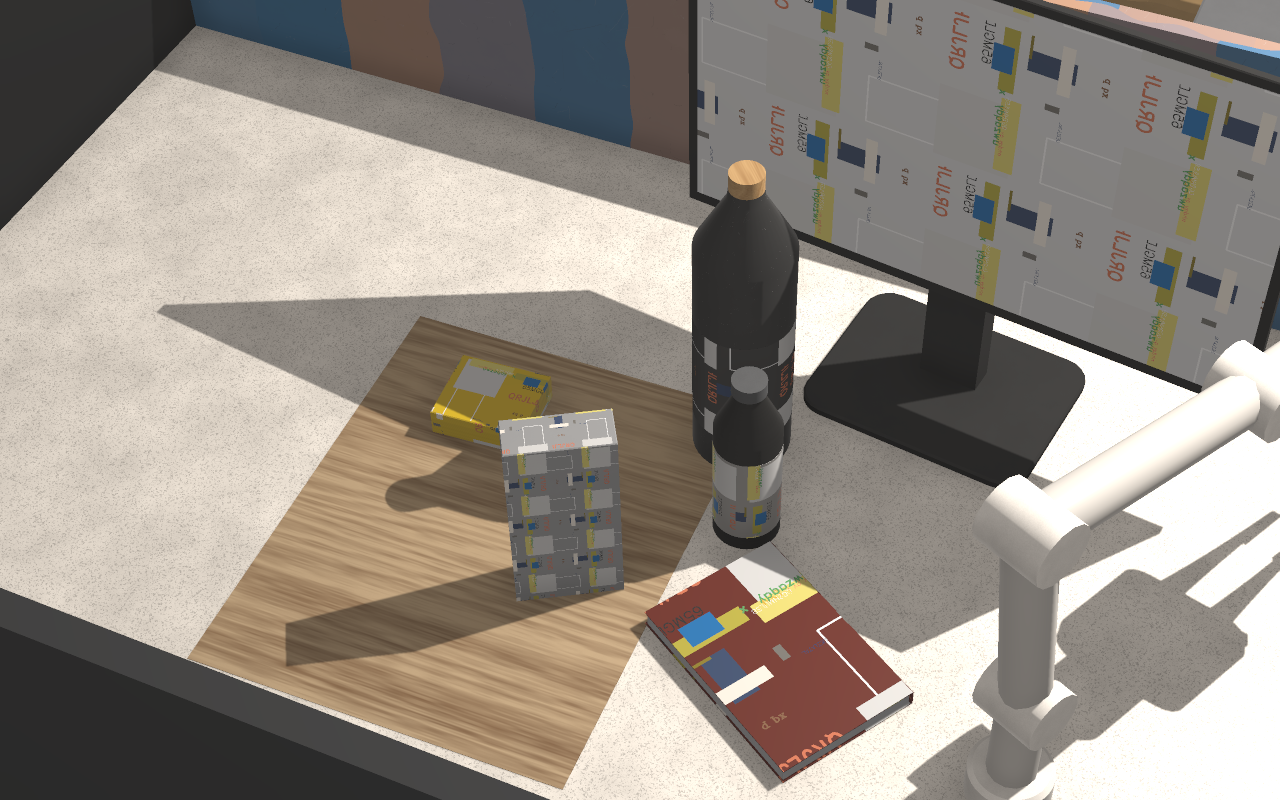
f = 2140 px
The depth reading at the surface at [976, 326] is 1.88 metres.
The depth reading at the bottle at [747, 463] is 1.75 metres.
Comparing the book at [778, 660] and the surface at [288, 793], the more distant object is the book at [778, 660].
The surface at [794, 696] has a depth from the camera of 1.70 metres.
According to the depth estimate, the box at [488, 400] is 1.91 metres from the camera.
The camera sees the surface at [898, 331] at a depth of 1.99 metres.
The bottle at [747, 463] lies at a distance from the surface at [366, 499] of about 0.35 metres.
